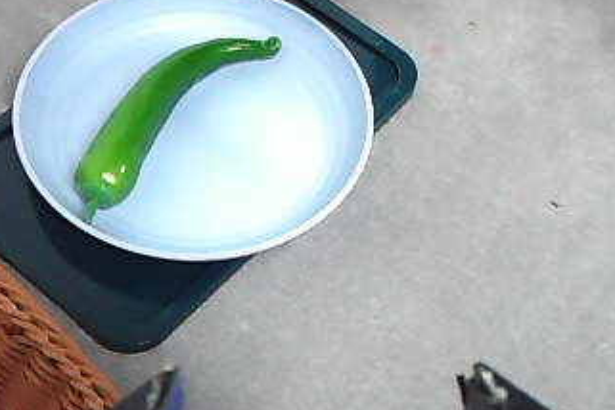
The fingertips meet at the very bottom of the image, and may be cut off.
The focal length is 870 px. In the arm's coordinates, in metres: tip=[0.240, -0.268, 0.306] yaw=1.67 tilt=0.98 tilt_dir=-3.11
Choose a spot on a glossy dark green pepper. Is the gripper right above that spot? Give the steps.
Glossy dark green pepper: at (110, 169)
Spot straight below the gripper: below the image
Gap right in the image ~ -0.092 m
Gap up in the image ~ 0.235 m
Image right, in the arm's axes = (cos(yaw), sin(yaw)) = (cos(1.67), sin(1.67)) = (-0.099, 0.995)
Image up, in the arm's axes = (-sin(yaw), cos(yaw)) = (-0.995, -0.099)
Move = gap right * image right + gap up * image up = -0.092 * (-0.099, 0.995) + 0.235 * (-0.995, -0.099) = (-0.225, -0.115) m
Goal = tip + move = (0.240, -0.268) + (-0.225, -0.115) = (0.015, -0.383) m
Distance to move = sqrt((-0.225)**2 + (-0.115)**2) = 0.253 m
Lined up (within 0.02 m)? 0.253 >= 0.02, so no
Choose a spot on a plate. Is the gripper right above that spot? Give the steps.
Plate: at (263, 146)
Spot straight below the gripper: below the image
Gap right in the image ~ -0.012 m
Gap up in the image ~ 0.278 m
Image right, in the arm's axes = (cos(yaw), sin(yaw)) = (cos(1.67), sin(1.67)) = (-0.099, 0.995)
Image up, in the arm's axes = (-sin(yaw), cos(yaw)) = (-0.995, -0.099)
Move = gap right * image right + gap up * image up = -0.012 * (-0.099, 0.995) + 0.278 * (-0.995, -0.099) = (-0.275, -0.039) m
Goal = tip + move = (0.240, -0.268) + (-0.275, -0.039) = (-0.035, -0.307) m
Distance to move = sqrt((-0.275)**2 + (-0.039)**2) = 0.278 m
Lined up (within 0.02 m)? 0.278 >= 0.02, so no
